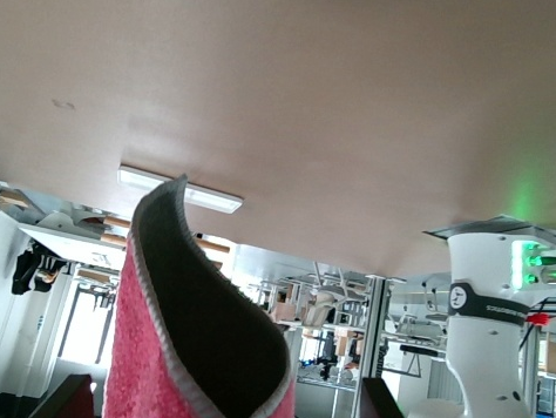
Between point column 142, row 324 and point column 306, row 46, the greater distance from the camera belongs to point column 306, row 46.
From the camera, point column 266, row 54 is more distant than point column 175, row 258 by 0.18 meters.
The distance from the camera to point column 323, row 1 is 0.33 meters.
For point column 265, row 384 versus point column 460, row 83, closer to the camera is point column 265, row 384.
